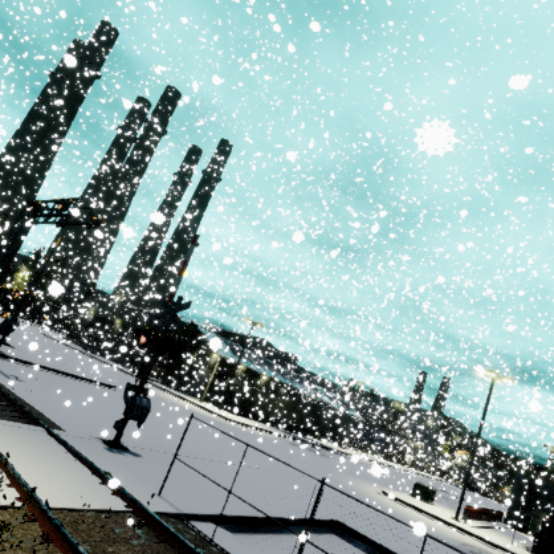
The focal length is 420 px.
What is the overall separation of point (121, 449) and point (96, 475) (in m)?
3.34

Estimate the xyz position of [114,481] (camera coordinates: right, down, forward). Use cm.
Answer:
(-186, 239, 482)

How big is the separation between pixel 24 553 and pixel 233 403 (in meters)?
49.0

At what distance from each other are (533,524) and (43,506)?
44089mm

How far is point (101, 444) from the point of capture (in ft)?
41.8

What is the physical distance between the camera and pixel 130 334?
195 ft

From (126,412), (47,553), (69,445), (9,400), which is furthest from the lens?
(9,400)

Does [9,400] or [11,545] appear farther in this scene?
[9,400]

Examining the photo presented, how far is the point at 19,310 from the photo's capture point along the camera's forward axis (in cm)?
2565

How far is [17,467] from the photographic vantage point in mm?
8612

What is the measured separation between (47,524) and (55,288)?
13.5ft

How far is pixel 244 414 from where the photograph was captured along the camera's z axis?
177ft

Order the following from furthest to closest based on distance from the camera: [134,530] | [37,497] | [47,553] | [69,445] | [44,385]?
[44,385] → [69,445] → [134,530] → [37,497] → [47,553]

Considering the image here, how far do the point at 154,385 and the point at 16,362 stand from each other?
2222 cm

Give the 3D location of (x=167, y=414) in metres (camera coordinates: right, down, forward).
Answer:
(-7.13, 9.17, 27.63)

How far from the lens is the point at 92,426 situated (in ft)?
52.8

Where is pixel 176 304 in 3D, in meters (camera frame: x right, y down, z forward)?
(-3.32, 1.01, 14.40)

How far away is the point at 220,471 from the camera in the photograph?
15031mm

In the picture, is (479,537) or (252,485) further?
(479,537)

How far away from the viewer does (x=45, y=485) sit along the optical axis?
815 centimetres

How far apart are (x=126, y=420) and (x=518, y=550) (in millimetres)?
23770

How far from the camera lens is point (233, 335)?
55736 millimetres

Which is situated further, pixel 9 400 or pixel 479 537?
pixel 479 537
